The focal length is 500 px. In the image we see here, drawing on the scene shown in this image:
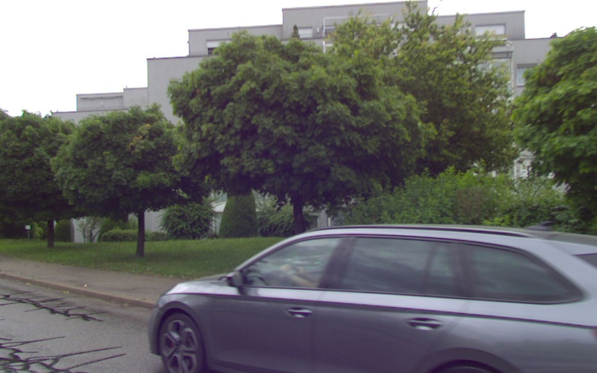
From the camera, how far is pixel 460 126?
42.3ft

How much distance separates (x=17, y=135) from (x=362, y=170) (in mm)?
14238

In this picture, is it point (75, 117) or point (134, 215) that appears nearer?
point (134, 215)

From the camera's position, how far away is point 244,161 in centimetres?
971

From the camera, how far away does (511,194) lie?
8.58m

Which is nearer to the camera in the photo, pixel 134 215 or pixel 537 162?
pixel 537 162

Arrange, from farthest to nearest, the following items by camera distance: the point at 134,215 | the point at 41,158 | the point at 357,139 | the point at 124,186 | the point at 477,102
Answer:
1. the point at 41,158
2. the point at 134,215
3. the point at 124,186
4. the point at 477,102
5. the point at 357,139

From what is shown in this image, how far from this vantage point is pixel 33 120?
19.2 m

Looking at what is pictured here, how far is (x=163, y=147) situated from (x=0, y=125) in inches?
344

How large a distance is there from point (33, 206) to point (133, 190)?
8.32 meters

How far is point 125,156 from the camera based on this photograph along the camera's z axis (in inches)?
550

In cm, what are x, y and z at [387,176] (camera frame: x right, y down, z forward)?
(205, -21, 1170)

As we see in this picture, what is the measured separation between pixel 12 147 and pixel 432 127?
1504 centimetres

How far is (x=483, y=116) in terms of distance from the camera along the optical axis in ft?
40.8

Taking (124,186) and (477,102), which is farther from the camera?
(124,186)

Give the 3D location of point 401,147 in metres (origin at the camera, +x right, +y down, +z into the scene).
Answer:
(2.09, -0.77, 10.40)

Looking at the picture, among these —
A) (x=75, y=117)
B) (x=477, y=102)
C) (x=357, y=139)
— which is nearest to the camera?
(x=357, y=139)

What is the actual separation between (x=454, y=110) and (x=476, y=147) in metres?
1.25

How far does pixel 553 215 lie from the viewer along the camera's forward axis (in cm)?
836

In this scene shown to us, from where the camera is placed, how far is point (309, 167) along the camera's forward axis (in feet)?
30.6

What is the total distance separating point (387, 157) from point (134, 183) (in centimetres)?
739

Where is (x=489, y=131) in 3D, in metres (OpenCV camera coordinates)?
(4.68, -1.31, 12.68)

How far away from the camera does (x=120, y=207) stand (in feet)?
50.0
